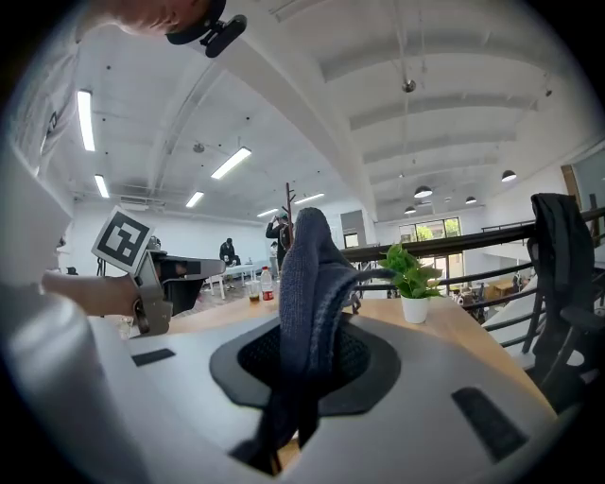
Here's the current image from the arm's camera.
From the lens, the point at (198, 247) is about 462.8 centimetres away.
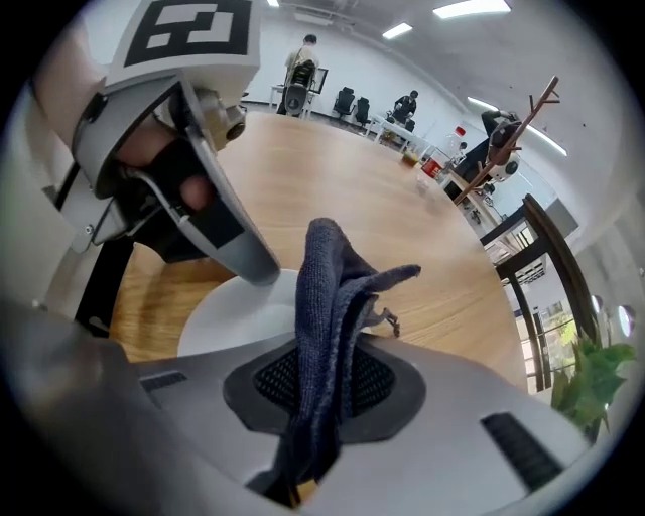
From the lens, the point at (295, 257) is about 15.4 centimetres away.
